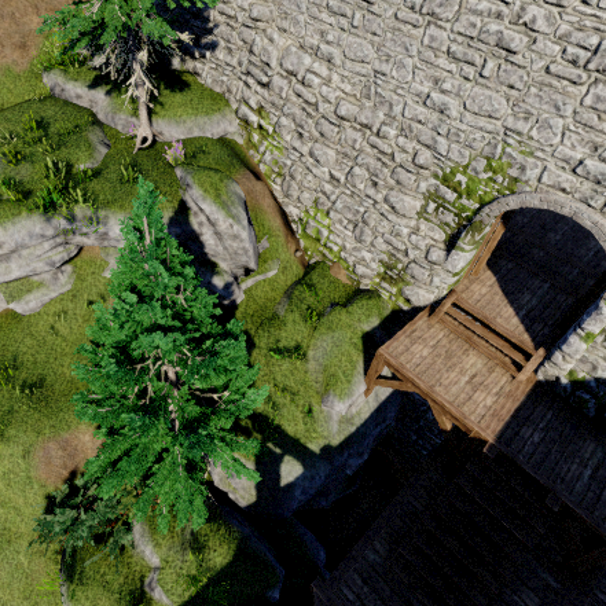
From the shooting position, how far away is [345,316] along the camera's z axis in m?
13.0

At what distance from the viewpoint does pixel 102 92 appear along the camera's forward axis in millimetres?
13596

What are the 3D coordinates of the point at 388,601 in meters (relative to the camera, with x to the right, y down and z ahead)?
(1.76, 6.29, 9.90)

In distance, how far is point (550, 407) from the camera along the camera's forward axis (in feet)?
36.8

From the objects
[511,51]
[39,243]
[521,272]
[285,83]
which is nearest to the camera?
[511,51]

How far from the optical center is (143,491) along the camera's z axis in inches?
363

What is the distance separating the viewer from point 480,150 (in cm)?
999

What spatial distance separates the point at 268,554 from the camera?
1101 cm

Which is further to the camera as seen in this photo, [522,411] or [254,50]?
[254,50]

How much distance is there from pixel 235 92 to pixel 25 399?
10.7 m

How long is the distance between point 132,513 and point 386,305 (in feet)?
28.5

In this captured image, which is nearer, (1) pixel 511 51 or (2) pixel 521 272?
(1) pixel 511 51

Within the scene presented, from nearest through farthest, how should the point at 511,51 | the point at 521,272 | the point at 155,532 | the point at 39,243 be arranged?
the point at 511,51, the point at 155,532, the point at 39,243, the point at 521,272

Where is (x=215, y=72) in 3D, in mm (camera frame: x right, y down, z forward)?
(-2895, -7557, 13742)

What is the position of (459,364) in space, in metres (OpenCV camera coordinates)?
(3.95, 1.54, 11.68)

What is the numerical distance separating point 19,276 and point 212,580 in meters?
8.73

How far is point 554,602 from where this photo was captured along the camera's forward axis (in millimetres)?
10399

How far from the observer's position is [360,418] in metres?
13.1

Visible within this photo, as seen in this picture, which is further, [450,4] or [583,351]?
[583,351]

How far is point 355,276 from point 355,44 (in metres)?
6.40

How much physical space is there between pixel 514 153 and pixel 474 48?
2.31 meters

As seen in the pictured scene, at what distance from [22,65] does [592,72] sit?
16.8 metres

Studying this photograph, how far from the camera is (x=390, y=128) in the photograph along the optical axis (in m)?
11.2
